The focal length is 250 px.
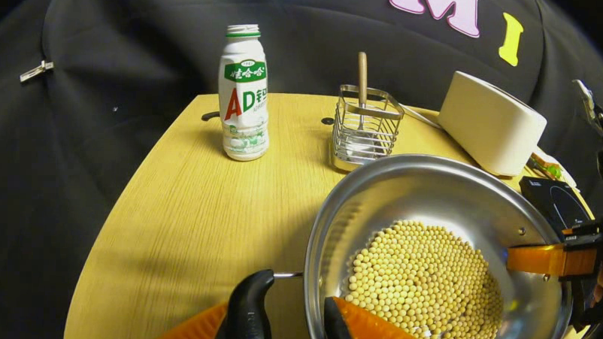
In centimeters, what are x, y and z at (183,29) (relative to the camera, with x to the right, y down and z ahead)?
(-26.9, -39.9, 44.1)

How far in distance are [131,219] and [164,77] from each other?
1.552 ft

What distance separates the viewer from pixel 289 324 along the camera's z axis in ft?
0.491

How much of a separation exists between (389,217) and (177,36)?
618 mm

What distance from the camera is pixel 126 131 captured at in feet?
1.820

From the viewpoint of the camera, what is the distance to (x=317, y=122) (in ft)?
1.503

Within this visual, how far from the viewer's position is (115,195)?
0.563 metres

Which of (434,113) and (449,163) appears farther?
(434,113)

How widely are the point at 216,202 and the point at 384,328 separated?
221 millimetres

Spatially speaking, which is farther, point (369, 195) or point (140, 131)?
point (140, 131)

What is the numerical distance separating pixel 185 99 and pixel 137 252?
50.6 cm

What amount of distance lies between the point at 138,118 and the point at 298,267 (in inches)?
24.87

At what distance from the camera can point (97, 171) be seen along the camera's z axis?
0.507 m

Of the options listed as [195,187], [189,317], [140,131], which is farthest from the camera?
[140,131]

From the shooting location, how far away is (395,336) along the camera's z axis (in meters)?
0.079

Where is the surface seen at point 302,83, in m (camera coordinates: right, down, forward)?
(0.007, -0.273, 0.635)

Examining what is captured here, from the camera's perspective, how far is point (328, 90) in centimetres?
66.1

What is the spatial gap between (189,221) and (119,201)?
11.1 centimetres

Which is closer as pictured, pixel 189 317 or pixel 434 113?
pixel 189 317

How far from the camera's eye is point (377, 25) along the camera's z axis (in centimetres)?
54.1

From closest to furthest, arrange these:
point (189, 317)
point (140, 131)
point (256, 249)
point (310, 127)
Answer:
1. point (189, 317)
2. point (256, 249)
3. point (310, 127)
4. point (140, 131)

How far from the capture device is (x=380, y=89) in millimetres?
676

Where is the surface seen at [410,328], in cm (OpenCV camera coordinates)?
(9.3, 14.0, 13.9)
